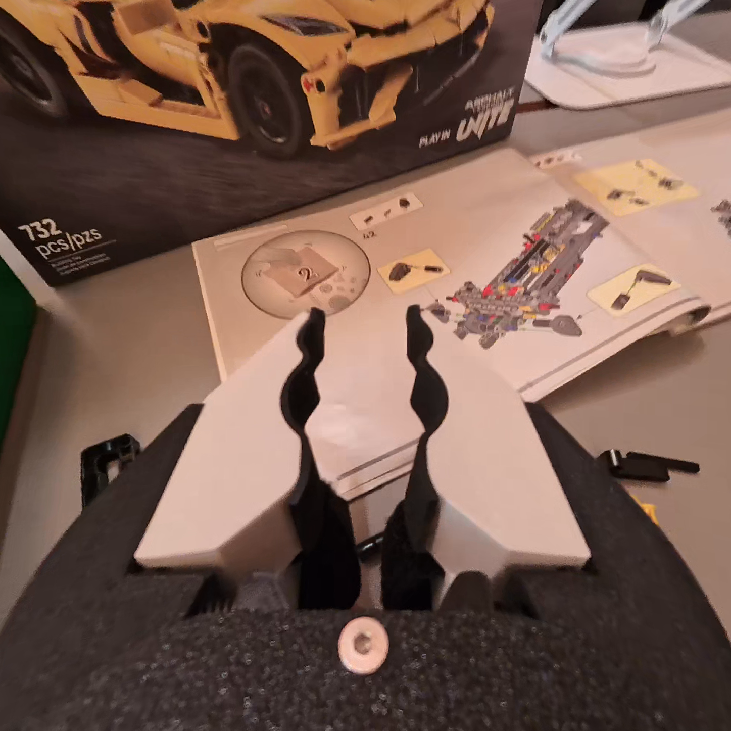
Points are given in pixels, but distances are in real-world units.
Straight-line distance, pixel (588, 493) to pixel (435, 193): 280 mm.
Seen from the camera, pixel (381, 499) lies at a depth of 189 mm.
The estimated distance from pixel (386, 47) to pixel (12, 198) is 235 mm.
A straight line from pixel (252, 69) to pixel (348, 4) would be 67 mm long.
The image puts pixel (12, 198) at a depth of 220 mm.
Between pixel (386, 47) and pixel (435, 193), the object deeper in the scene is pixel (435, 193).
